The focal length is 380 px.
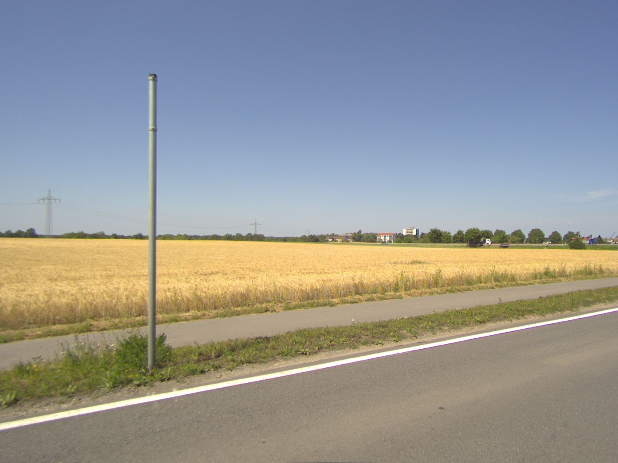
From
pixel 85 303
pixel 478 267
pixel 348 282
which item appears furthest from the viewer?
pixel 478 267

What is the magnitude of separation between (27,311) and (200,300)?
161 inches

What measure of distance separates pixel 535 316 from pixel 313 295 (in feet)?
25.4

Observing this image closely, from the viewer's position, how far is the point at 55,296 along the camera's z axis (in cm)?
993

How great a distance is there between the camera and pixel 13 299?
9577mm

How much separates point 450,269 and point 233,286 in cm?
1024

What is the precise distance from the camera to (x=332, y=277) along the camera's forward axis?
45.9 ft

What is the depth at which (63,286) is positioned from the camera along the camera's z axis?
1081 centimetres

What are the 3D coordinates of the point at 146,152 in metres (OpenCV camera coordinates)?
(-1.74, -0.81, 4.20)

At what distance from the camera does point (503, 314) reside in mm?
6903

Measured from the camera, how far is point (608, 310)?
7254mm

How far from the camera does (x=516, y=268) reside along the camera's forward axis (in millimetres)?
19720

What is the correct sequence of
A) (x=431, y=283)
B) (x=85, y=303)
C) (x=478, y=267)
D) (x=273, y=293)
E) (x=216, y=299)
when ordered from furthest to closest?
(x=478, y=267), (x=431, y=283), (x=273, y=293), (x=216, y=299), (x=85, y=303)

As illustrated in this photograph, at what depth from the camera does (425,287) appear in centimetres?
1525

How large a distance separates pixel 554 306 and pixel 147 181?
8022 mm

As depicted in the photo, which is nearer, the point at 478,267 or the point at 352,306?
the point at 352,306

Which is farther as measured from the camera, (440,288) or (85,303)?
(440,288)

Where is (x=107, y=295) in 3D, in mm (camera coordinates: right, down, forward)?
(-5341, 1642, 10445)

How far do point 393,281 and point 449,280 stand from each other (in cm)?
351

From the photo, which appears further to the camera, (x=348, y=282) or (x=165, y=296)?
(x=348, y=282)

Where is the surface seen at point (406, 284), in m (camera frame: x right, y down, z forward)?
(4.07, 2.13, 15.55)

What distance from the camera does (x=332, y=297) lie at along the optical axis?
12.7 meters

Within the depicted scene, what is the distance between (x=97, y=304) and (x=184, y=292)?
7.16 ft
